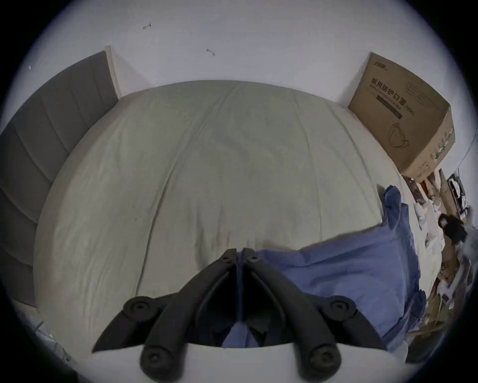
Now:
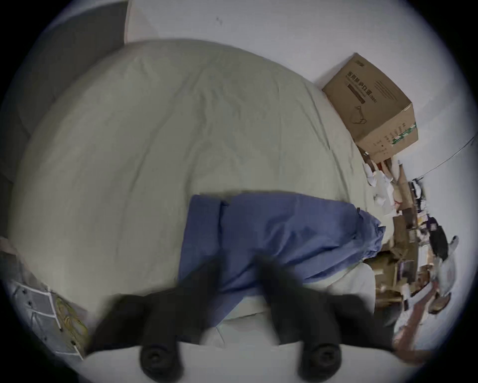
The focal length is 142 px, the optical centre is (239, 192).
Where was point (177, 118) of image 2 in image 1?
[160, 271]
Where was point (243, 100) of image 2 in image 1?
[261, 195]
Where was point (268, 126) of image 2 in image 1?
[307, 242]
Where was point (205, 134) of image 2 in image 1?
hidden
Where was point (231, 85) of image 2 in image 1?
[239, 163]
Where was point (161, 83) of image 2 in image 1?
[136, 186]
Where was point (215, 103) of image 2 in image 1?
[214, 224]
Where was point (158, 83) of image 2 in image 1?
[133, 187]
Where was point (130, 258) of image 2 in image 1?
out of view
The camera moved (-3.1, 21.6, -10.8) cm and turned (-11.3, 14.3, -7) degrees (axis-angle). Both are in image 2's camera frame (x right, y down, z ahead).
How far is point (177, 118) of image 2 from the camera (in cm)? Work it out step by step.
In image 1: (160, 271)
Lens distortion: too large to triangulate
Estimated depth ≈ 24.9 cm
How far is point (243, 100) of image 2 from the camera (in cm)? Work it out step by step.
In image 1: (261, 195)
Lens distortion: too large to triangulate
Estimated depth ≈ 34.3 cm
